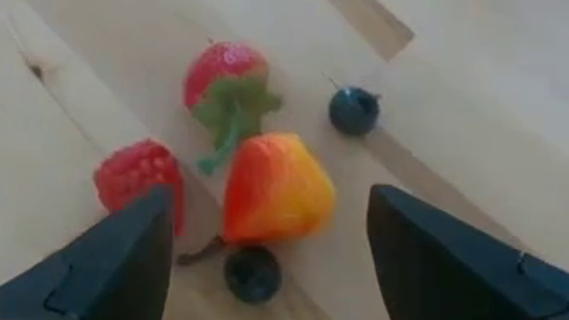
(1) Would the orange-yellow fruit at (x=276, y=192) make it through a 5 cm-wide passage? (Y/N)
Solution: Y
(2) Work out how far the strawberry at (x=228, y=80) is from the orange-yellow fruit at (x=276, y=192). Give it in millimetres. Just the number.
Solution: 35
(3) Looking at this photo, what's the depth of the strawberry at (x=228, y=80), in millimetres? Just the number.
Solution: 147
